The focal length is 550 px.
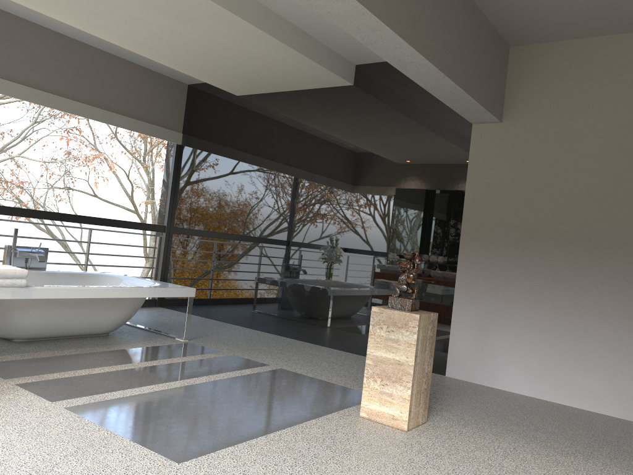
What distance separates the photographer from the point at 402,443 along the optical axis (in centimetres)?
305

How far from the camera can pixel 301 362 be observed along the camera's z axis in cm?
486

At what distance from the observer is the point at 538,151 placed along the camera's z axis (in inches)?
184

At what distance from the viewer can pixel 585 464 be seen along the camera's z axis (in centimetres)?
304

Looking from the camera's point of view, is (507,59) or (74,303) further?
(507,59)

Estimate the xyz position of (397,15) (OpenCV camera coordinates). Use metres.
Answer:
(0.47, -1.26, 3.19)

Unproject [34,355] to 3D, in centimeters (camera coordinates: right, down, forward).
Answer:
(-207, 91, 402)

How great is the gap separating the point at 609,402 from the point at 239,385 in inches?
111

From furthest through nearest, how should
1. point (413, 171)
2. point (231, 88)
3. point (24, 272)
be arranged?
point (231, 88), point (413, 171), point (24, 272)

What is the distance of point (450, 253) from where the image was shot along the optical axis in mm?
5043

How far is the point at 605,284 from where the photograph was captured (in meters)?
4.29

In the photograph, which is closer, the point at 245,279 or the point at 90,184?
the point at 245,279

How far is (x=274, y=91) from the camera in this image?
645cm

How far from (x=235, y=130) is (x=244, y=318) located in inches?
90.5

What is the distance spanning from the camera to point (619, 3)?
3911mm

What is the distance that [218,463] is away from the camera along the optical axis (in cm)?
249

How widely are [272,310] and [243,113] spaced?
2.43m

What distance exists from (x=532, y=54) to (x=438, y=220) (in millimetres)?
1654

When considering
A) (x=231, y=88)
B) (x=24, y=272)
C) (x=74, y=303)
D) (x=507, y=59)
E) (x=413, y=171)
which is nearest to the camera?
(x=24, y=272)

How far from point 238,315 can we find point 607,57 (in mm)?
4535

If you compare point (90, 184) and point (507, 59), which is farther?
point (90, 184)

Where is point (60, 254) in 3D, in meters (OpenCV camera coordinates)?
(-3.51, 0.31, 7.52)

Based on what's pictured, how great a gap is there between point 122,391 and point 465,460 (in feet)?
6.76
